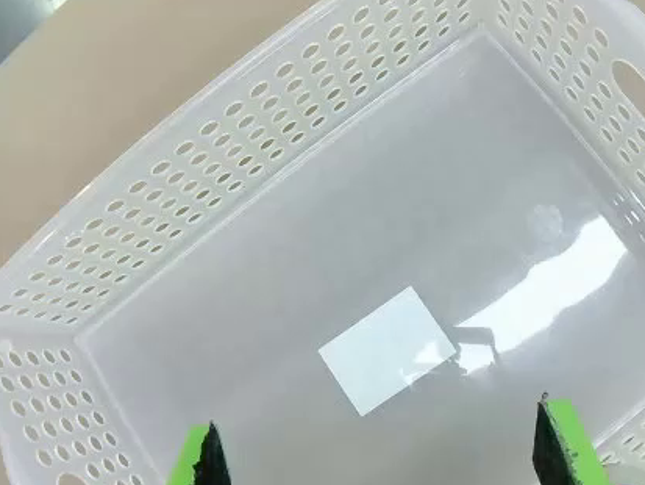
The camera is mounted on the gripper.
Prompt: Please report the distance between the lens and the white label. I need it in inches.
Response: 9.6 inches

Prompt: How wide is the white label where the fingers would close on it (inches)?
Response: 1.4 inches

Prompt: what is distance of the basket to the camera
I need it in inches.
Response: 8.7 inches

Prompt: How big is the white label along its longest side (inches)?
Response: 2.0 inches

